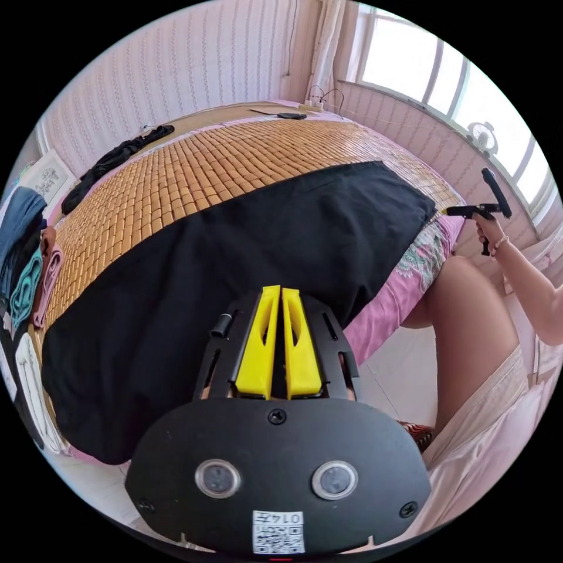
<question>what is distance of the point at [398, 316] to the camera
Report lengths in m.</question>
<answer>Estimated at 0.220 m.</answer>
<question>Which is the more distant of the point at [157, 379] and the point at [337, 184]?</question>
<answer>Looks like the point at [337, 184].</answer>
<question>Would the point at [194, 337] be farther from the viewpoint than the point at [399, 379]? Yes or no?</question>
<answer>no</answer>
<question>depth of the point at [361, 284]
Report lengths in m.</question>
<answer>0.194 m from the camera.</answer>
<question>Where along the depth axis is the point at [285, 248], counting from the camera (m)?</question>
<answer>It's about 0.215 m away.</answer>
